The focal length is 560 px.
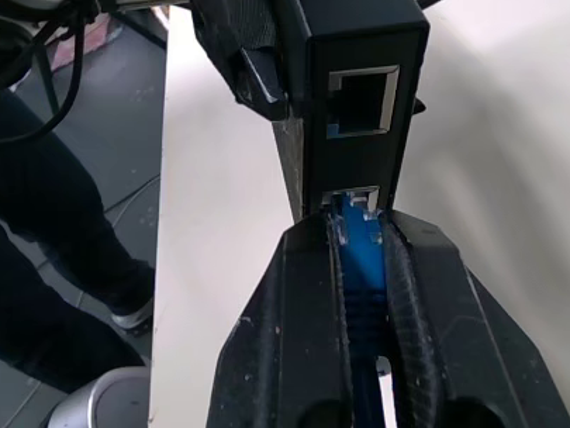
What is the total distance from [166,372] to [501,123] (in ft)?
0.563

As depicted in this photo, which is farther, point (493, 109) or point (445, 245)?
point (493, 109)

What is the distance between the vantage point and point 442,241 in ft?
0.260

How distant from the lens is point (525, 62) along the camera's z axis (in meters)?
0.238

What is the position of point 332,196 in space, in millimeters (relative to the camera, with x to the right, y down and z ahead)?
(9, -3, 106)

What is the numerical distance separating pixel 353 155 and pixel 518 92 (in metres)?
0.162

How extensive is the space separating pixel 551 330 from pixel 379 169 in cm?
10.4

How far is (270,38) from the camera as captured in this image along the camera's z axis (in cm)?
9.7

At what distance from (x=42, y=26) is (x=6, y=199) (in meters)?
0.661

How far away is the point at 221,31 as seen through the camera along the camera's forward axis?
10.0 cm

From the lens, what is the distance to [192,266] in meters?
0.260

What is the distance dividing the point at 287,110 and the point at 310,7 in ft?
0.063

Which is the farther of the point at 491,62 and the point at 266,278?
the point at 491,62

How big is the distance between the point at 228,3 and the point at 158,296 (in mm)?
182

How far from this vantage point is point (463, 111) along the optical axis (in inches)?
9.32

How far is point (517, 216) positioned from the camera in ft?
0.651

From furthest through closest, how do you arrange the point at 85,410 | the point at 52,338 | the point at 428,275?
the point at 52,338, the point at 85,410, the point at 428,275

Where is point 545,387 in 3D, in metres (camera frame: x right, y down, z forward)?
(0.028, 0.019, 0.061)

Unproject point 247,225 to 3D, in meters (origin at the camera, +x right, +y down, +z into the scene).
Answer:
(-0.017, 0.005, 0.258)

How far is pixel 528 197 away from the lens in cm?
20.1

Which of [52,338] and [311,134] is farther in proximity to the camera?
[52,338]

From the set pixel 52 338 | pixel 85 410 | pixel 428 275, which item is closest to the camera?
pixel 428 275

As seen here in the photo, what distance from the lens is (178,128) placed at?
0.330 metres
